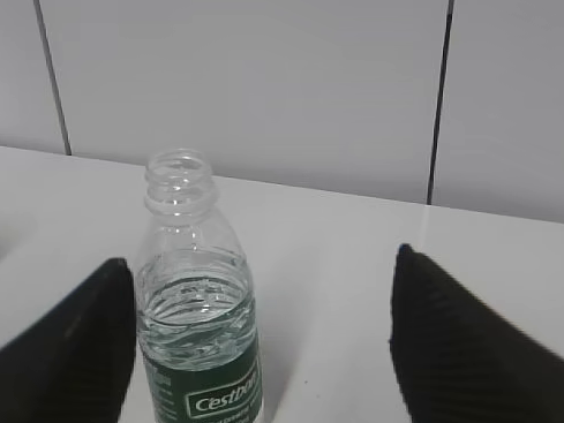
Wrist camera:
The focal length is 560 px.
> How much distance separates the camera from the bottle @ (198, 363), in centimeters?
Roughly 27.3 centimeters from the viewpoint.
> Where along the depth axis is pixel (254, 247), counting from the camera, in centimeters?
About 48.9 centimeters.
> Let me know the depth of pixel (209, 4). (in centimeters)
Estimated at 51.6 centimeters.
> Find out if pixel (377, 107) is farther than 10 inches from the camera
Yes.
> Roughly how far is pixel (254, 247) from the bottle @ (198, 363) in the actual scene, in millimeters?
About 220 millimeters.
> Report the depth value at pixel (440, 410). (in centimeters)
Close to 9.9 centimeters.
